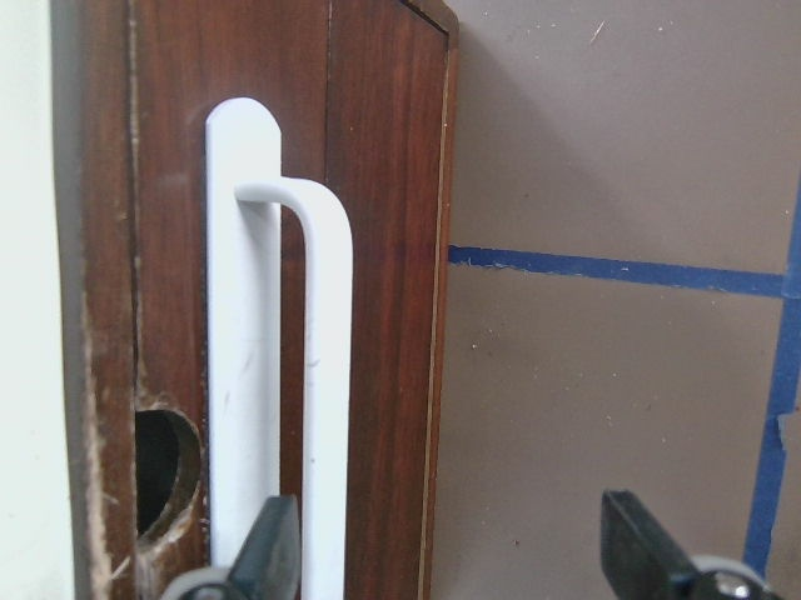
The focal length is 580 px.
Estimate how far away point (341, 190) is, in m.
0.22
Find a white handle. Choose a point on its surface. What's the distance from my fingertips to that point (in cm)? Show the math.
Where the fingertips would meet: at (446, 511), depth: about 16.0 cm
White handle: at (245, 186), depth: about 15.9 cm
Ahead = object depth - fingertip depth = 15.9 - 16.0 = -0.1 cm
Right of the fingertips: about -5.5 cm
Down from the fingertips: about -8.9 cm
Distance = sqrt(ahead^2 + right^2 + down^2) = sqrt((-0.1)^2 + (-5.5)^2 + (-8.9)^2) = 10.5 cm
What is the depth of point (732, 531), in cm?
26.2
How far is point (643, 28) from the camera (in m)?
0.26
